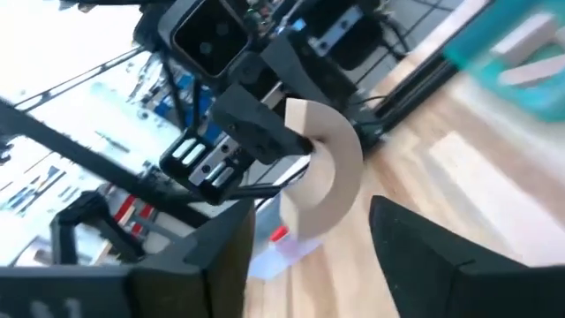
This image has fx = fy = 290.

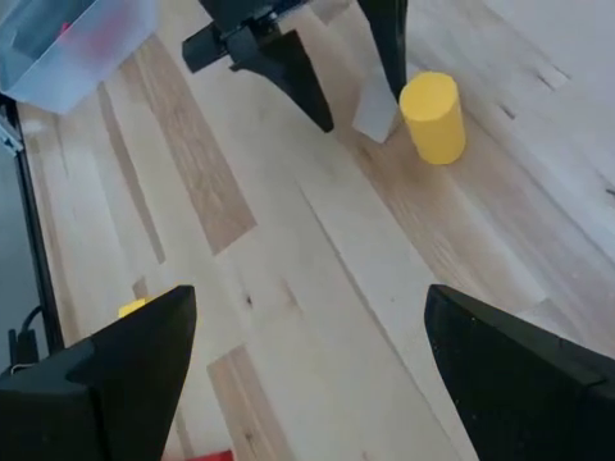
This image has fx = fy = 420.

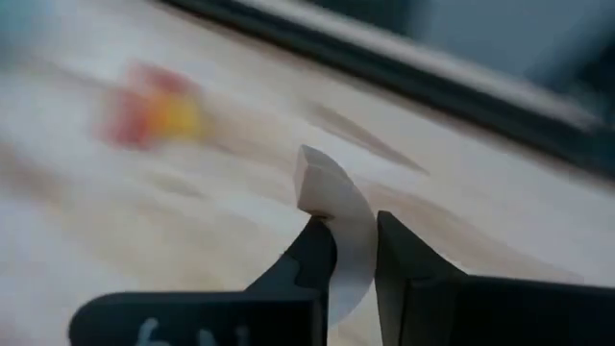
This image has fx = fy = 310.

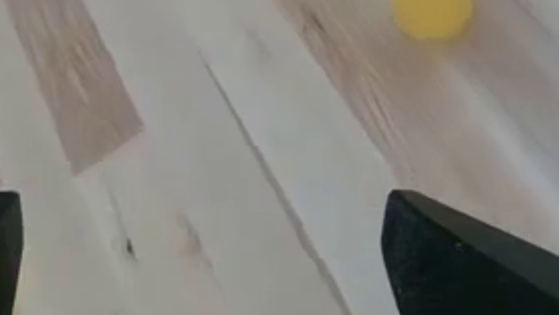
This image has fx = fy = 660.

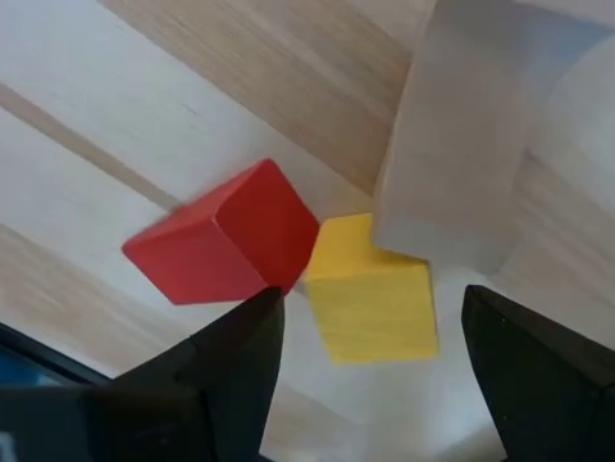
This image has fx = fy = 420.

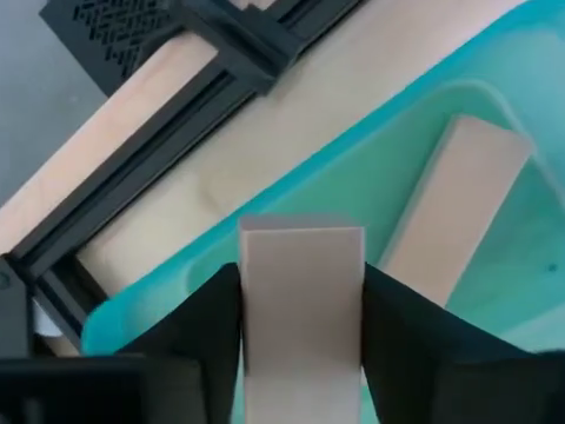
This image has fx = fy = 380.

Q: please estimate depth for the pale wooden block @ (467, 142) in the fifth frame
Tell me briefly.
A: Estimated at 8.7 cm.
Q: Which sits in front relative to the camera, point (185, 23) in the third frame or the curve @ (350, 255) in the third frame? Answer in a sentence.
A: It's the curve @ (350, 255) in the third frame.
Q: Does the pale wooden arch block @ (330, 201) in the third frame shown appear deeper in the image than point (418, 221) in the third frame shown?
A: no
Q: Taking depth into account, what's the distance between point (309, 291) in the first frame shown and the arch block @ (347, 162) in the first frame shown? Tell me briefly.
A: roughly 39.4 cm
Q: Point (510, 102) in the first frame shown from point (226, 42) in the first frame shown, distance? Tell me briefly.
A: Somewhere around 36.6 cm.
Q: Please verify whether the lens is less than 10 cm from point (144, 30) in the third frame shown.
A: no
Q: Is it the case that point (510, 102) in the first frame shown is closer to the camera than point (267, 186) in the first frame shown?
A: yes
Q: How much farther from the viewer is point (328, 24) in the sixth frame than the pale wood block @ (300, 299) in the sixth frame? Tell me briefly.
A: 6.1 cm, approximately.
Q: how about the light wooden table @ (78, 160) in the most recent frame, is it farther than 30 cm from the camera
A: no
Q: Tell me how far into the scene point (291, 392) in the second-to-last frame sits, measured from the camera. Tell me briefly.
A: Maybe 18.2 cm.
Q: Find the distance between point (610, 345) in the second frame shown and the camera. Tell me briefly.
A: Close to 22.2 cm.
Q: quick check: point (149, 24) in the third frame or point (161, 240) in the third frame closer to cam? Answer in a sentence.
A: It's point (161, 240) in the third frame.
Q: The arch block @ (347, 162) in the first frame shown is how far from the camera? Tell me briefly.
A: 12.6 cm from the camera.
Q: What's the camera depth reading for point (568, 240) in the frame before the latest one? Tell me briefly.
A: About 11.8 cm from the camera.
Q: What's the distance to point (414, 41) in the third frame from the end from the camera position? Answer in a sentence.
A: It's roughly 29.4 cm from the lens.
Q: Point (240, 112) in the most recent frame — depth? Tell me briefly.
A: Looks like 17.7 cm.
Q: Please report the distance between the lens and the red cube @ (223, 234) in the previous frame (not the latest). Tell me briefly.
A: Approximately 10.2 cm.
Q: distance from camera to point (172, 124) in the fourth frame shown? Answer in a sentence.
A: That's 32.2 cm.
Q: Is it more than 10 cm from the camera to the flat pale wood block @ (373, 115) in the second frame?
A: yes
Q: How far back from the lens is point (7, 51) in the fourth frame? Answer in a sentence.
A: I'd estimate 36.8 cm.
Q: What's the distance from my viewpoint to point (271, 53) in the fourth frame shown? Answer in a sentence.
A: It's about 31.3 cm away.
